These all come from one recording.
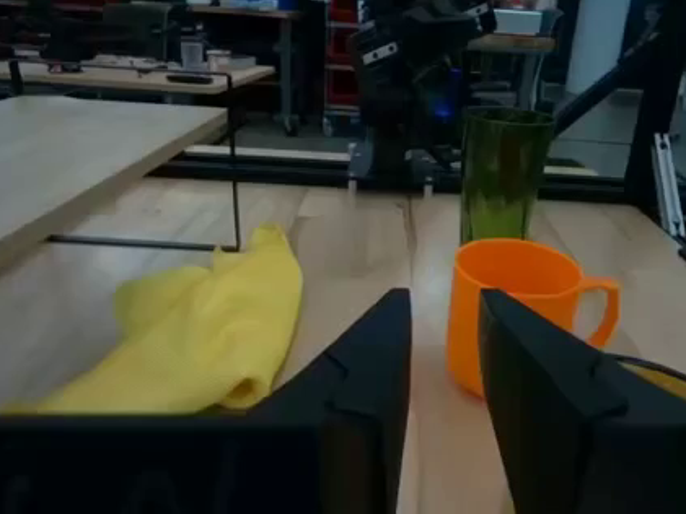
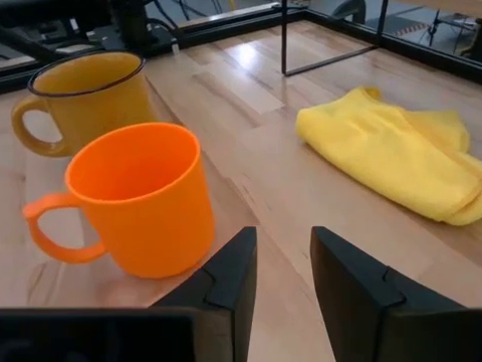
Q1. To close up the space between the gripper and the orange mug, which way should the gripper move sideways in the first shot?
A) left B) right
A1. B) right

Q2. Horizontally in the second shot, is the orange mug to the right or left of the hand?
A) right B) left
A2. B) left

